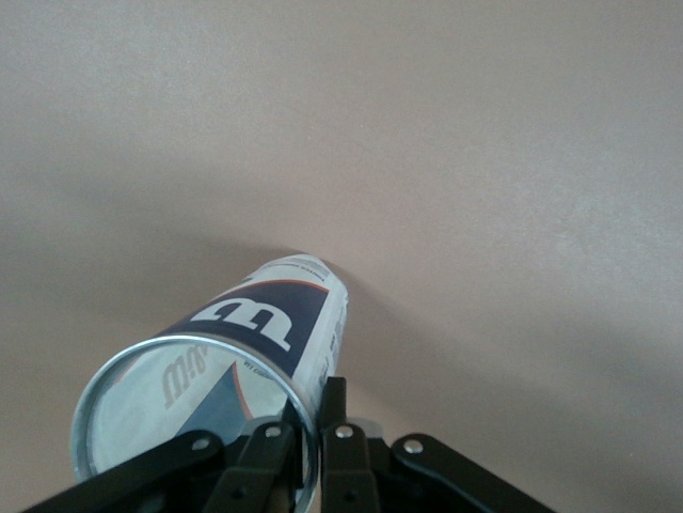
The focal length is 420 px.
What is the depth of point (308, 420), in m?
0.125
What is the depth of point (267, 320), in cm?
14.4
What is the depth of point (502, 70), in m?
0.291
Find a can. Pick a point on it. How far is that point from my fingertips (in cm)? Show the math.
Where the fingertips would meet: at (318, 417), depth ≈ 16.4 cm
Can: at (257, 350), depth ≈ 12.3 cm
Ahead = object depth - fingertip depth = 12.3 - 16.4 = -4.1 cm
Right of the fingertips ≈ -1.6 cm
Down from the fingertips ≈ -3.6 cm
Distance = √(ahead² + right² + down²) = √((-4.1)² + (-1.6)² + (-3.6)²) = 5.7 cm
